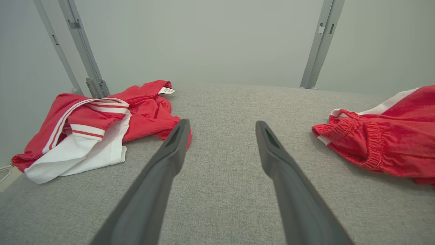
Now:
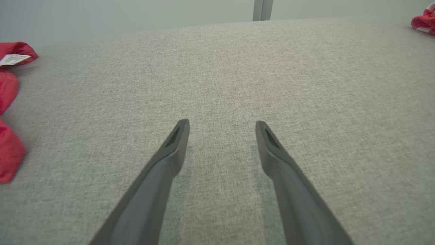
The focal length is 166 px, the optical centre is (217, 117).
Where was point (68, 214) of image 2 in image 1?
[218, 169]
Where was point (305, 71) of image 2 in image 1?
hidden
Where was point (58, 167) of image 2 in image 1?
[208, 150]
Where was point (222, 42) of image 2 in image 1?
[285, 103]
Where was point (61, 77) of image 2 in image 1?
[193, 106]
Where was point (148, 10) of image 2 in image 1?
[224, 65]
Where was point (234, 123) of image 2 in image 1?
[293, 149]
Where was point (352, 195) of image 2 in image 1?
[352, 193]
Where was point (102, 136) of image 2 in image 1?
[226, 141]
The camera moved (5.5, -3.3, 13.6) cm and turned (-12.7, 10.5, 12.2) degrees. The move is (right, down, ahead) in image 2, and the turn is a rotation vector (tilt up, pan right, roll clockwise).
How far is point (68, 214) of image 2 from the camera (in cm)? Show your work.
In image 1: (218, 169)
Lens distortion: too large to triangulate
Estimated depth ≈ 9.0 cm
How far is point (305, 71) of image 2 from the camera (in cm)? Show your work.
In image 1: hidden, so can't triangulate
Estimated depth ≈ 16.4 cm
